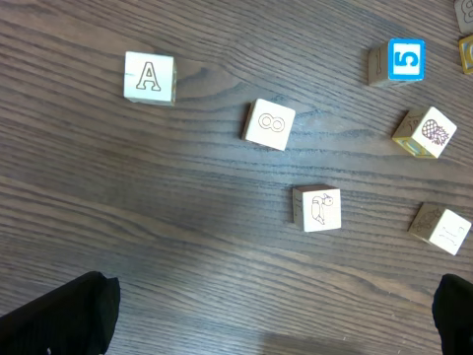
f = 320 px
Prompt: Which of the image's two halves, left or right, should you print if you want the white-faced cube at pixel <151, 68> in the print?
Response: Left.

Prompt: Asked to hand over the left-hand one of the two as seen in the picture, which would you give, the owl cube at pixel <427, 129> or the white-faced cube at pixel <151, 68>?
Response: The white-faced cube.

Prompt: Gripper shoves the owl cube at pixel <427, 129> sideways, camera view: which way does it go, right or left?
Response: Right.

